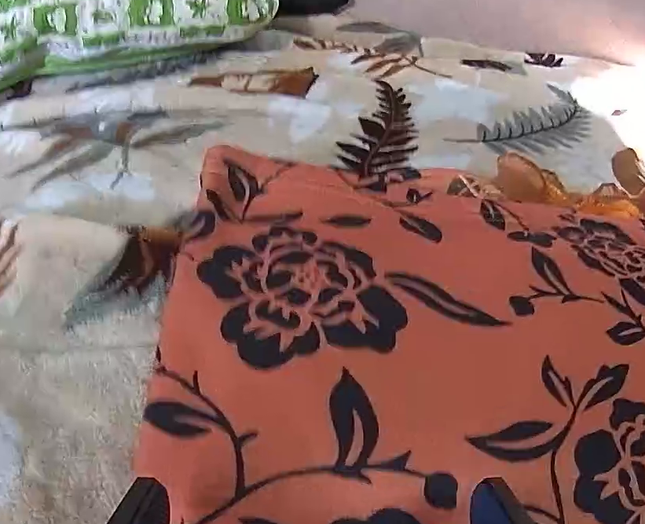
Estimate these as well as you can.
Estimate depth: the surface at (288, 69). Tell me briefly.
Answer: It's 48.1 centimeters away.
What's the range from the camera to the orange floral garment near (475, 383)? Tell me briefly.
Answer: The depth is 15.4 centimeters.
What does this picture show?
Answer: An orange cloth with a black floral print lies on a cream blanket patterned with leaves, with a gripper's dark tips at the bottom edge.
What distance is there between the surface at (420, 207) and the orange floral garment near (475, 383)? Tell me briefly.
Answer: It's about 11.0 centimeters.
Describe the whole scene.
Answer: A piece of orange fabric printed with black flowers and leafy stems is laid on a cream blanket with brown and grey leaf designs. Part of a green and white patterned fabric item is in the upper left, and some sheer orange material shows at the right. Two dark gripper tips reach in from the bottom, and bright light falls on the upper right.
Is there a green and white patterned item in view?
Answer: Yes, at the upper left.
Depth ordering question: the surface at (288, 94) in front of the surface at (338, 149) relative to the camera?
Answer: No
